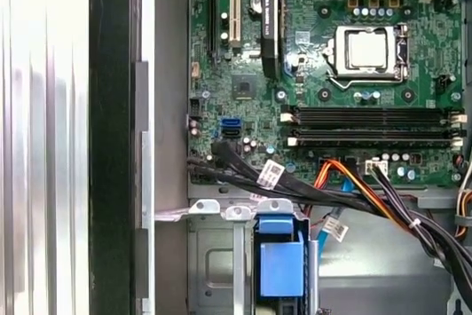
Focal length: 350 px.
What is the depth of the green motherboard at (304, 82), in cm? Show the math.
Physical span ≈ 24.4 cm
Opposite edges: (190, 82), (461, 82)
Apparent span = 461 − 190 = 271 px
Depth = focal length × physical span / apparent span = 350 × 24.4 / 271 = 31.5 cm
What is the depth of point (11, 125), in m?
0.325
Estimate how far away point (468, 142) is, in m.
0.319
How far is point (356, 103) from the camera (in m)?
0.312
